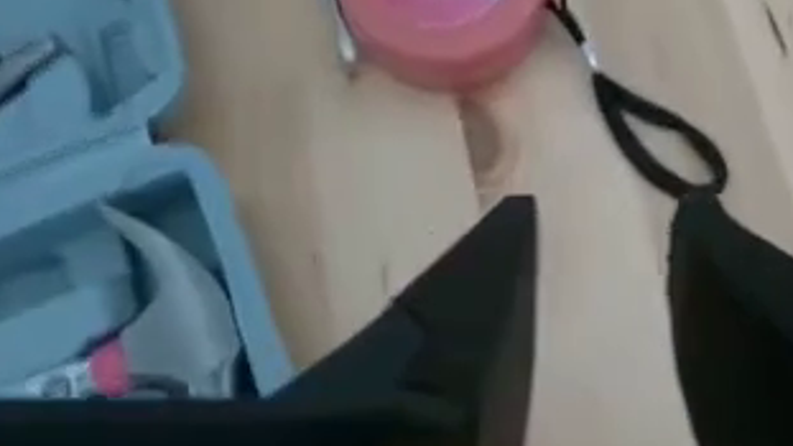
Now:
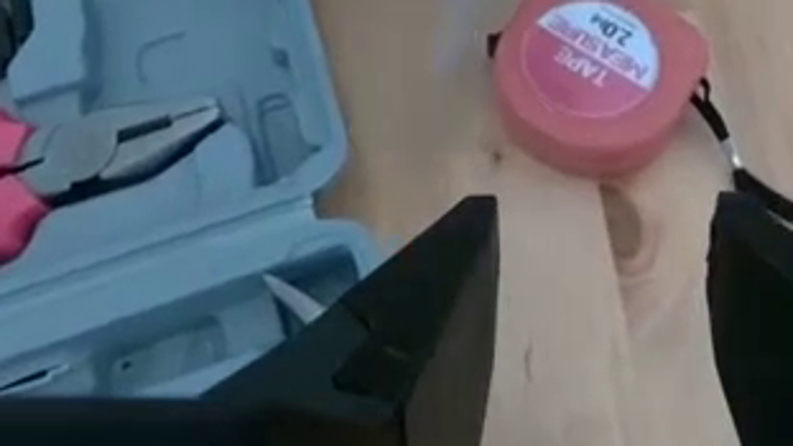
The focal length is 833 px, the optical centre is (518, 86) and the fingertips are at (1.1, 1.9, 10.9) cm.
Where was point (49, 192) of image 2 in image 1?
out of view
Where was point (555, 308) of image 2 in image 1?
[413, 223]
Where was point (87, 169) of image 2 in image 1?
out of view
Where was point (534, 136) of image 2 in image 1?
[382, 51]
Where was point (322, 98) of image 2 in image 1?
[160, 25]
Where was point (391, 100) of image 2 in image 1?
[241, 25]
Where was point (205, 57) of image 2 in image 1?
out of view
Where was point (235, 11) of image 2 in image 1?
out of view
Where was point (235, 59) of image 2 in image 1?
out of view
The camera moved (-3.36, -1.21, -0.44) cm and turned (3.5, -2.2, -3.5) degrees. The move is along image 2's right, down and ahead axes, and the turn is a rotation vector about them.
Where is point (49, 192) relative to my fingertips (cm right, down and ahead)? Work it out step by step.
Match in image 1: out of view, so can't triangulate
Estimated depth: about 22.5 cm
Right of the camera = (x - centre x) * depth / focal length = (49 - 518) * 22.5 / 833 = -12.7 cm
Down from the camera = (y - centre y) * depth / focal length = (192 - 86) * 22.5 / 833 = 2.9 cm
Offset = (right, down, depth) - fingertips = (-12.7, 2.9, 22.5) - (1.1, 1.9, 10.9) = (-13.8, 1.0, 11.6) cm
Between the fingers? no
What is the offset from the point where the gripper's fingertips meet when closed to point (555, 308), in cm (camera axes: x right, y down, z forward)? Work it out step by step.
Match in image 1: (413, 223)
Lens distortion: small
Without the rotation = (413, 223) rotated by (-3.5, 2.2, 3.5) degrees = (435, 269)
Shift in x = 435 - 555 = -120 px
Pixels from centre = 435 - 518 = -83 px
Depth = (focal length * move right - pixels from centre * move ahead) / shift = (833 * (-3.36) - (-83) * (-0.44)) / (-120) = (-2798.88 - 36.52) / (-120) = -2835.4 / (-120) = 23.6 cm
Right of the camera = (x - centre x) * depth / focal length = (555 - 518) * 23.6 / 833 = 1.0 cm
Down from the camera = (y - centre y) * depth / focal length = (308 - 86) * 23.6 / 833 = 6.3 cm
Offset = (right, down, depth) - fingertips = (1.0, 6.3, 23.6) - (1.1, 1.9, 10.9) = (-0.1, 4.4, 12.7) cm
Between the fingers? no
